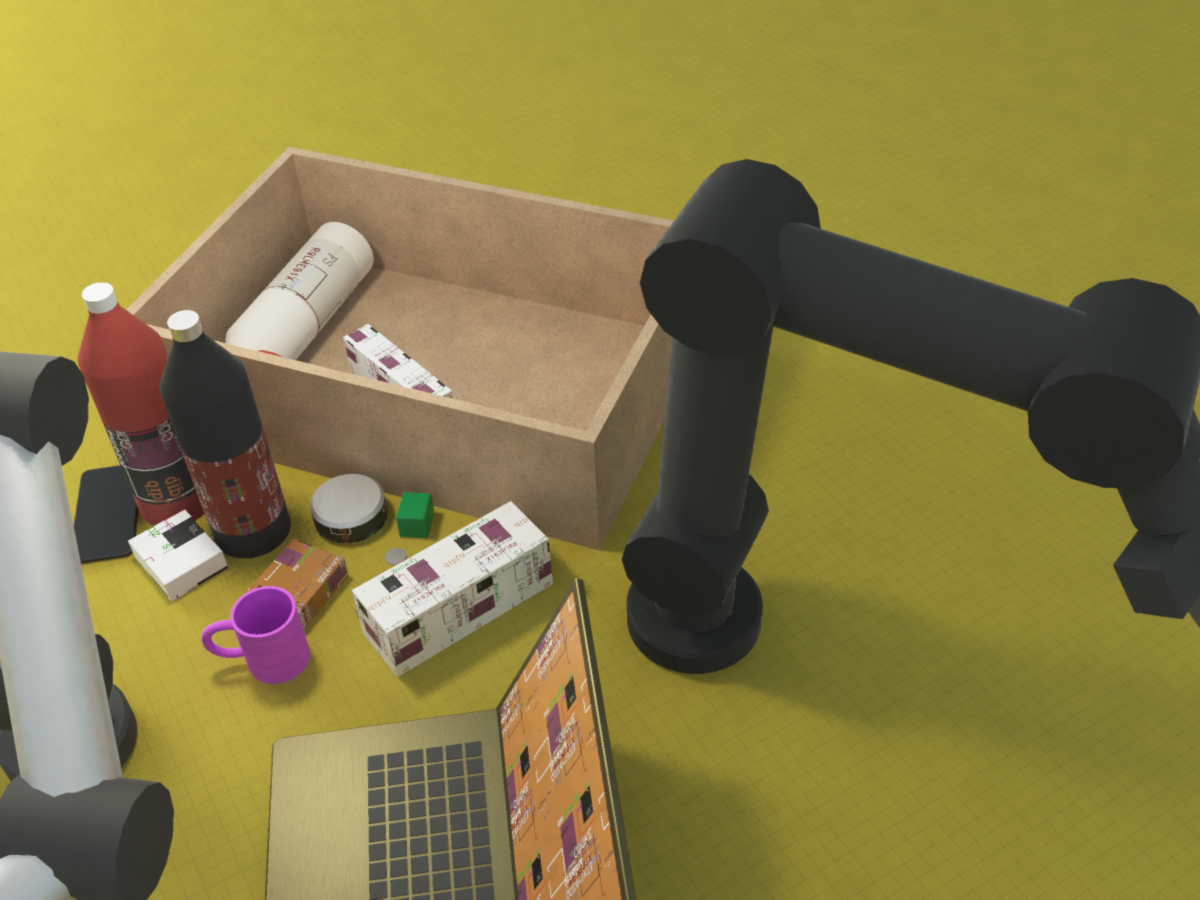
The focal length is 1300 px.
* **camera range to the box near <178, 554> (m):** 1.44
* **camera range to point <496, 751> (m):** 1.27
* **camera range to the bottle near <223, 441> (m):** 1.35
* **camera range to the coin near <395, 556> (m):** 1.47
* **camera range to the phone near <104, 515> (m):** 1.52
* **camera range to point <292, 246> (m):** 1.82
